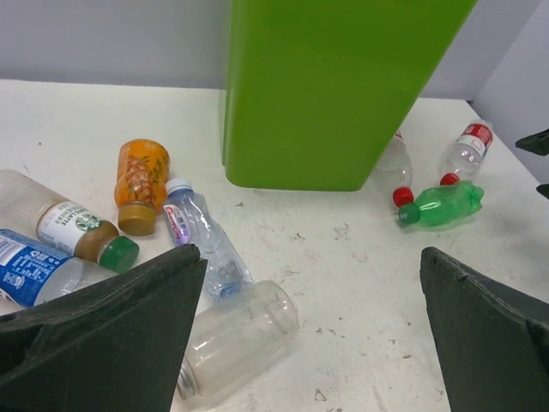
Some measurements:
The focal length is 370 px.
Along the image's vertical axis, the blue label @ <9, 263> is displaced from the white cap @ <176, 184> in this direction: down.
toward the red cap @ <403, 197>, the camera-relative depth direction for the blue label: farther
direction to move the red cap @ <403, 197> to reach the white cap @ <176, 184>, left or right: left
In distance from the camera, the blue label compared with the green bottle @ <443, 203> is closer.
Moving the green bottle over to the blue label requires a horizontal shift in the frame to the left.
the on-screen vertical direction for getting the red cap @ <403, 197> to the blue label is down
